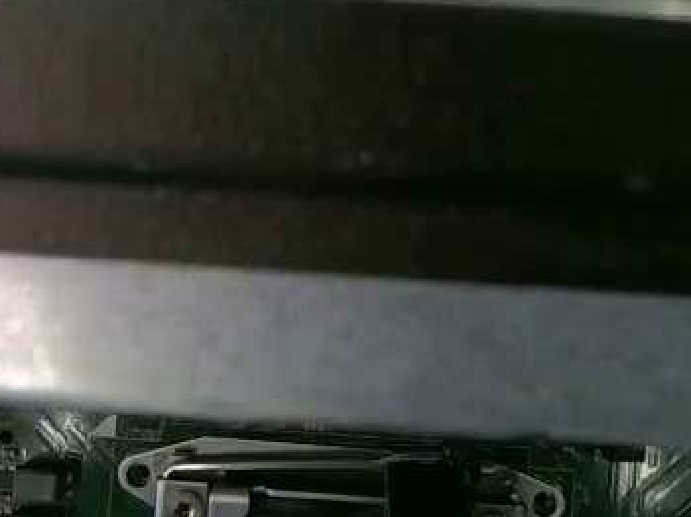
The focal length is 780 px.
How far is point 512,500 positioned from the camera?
0.183m

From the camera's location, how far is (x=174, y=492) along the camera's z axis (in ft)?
0.605

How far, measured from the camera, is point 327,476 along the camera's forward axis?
0.601 ft

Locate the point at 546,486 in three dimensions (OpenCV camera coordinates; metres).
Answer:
(0.047, 0.053, 0.184)

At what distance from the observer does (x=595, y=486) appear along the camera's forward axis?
7.25 inches

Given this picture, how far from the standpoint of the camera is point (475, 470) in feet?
0.599

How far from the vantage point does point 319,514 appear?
18.1cm

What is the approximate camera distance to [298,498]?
0.597ft

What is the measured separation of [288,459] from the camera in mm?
184

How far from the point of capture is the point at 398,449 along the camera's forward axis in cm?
18.4
